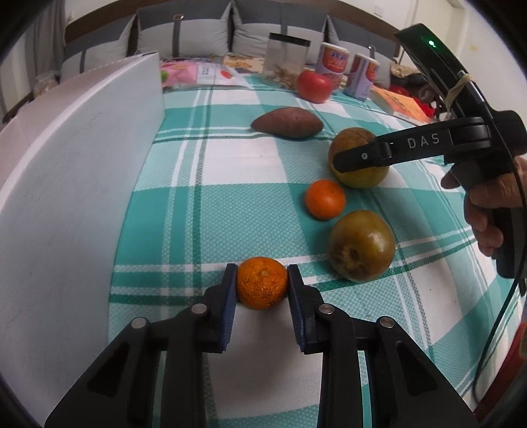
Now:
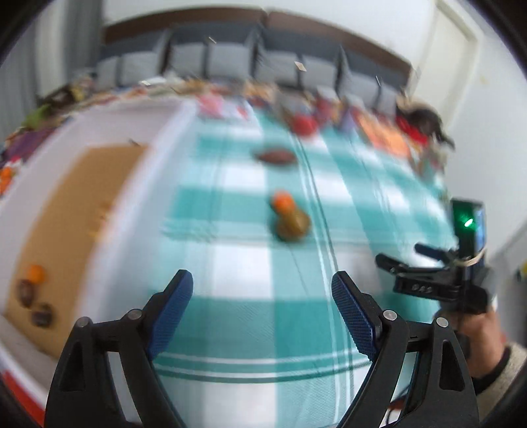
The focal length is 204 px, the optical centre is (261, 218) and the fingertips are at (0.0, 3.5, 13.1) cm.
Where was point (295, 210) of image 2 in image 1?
[346, 210]
